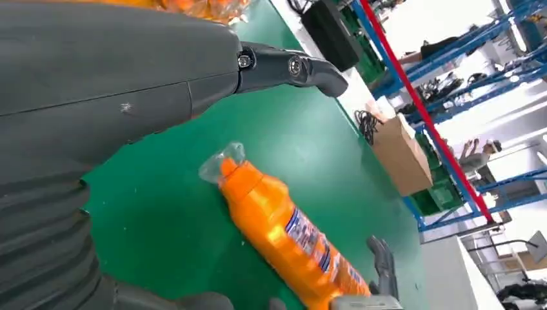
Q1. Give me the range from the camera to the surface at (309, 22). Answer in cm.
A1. Roughly 94.0 cm

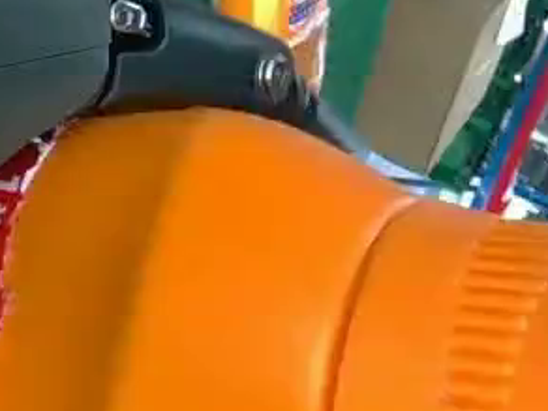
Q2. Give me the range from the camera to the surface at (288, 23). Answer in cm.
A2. Roughly 50.3 cm

